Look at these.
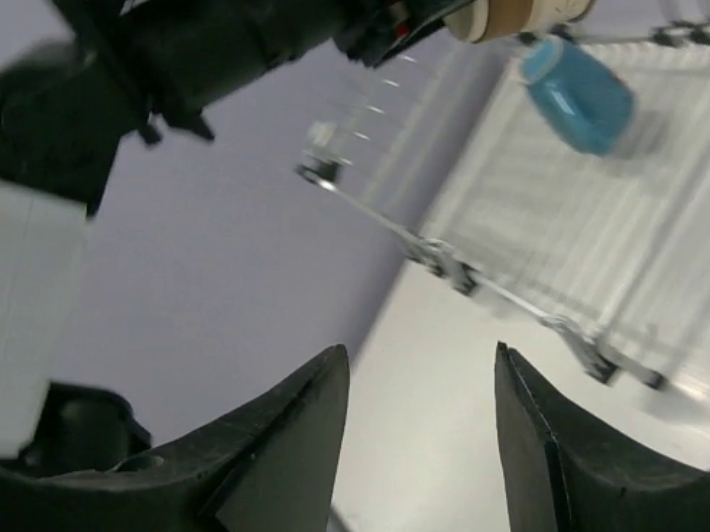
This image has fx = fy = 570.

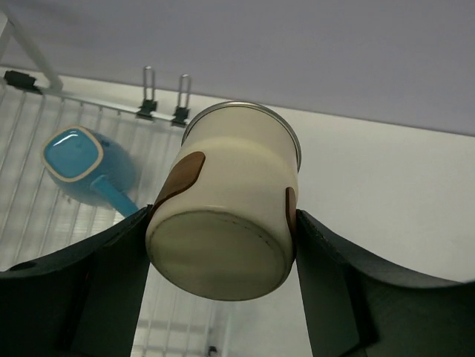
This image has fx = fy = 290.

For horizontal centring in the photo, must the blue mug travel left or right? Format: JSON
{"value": "right"}

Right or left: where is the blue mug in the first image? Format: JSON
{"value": "right"}

